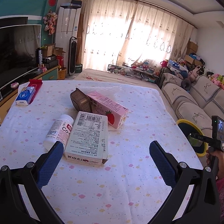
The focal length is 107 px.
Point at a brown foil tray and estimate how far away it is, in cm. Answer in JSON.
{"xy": [80, 101], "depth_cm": 25.5}
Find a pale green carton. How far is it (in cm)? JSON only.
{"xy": [87, 138], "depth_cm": 20.3}
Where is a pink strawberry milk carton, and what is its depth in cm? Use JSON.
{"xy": [107, 108], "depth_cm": 26.1}
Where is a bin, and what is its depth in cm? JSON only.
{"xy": [190, 127], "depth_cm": 44.3}
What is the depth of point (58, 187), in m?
0.141
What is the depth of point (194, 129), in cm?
42.8
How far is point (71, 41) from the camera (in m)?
1.756
